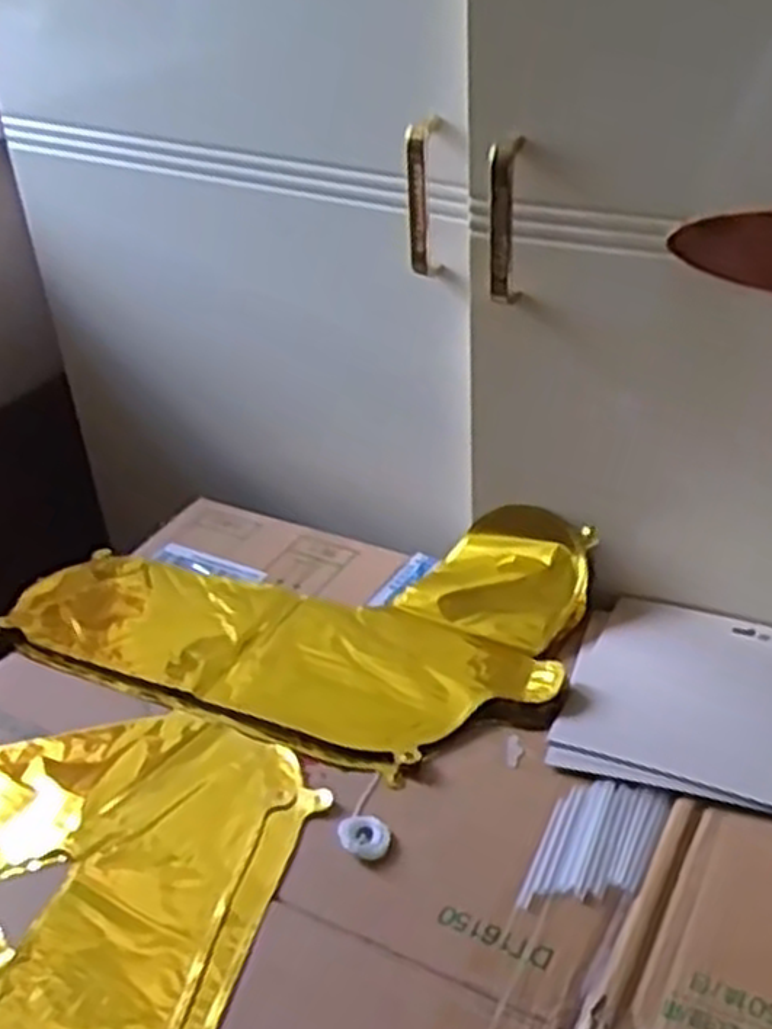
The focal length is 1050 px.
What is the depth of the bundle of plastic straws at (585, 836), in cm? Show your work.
Opposite edges: (517, 905), (668, 795)
Physical size ≈ 10.8 cm
Apparent size = √((668 - 517)² + (905 - 795)²) = 187 px
Distance = focal length × physical size / apparent size = 1050 × 10.8 / 187 = 60.6 cm
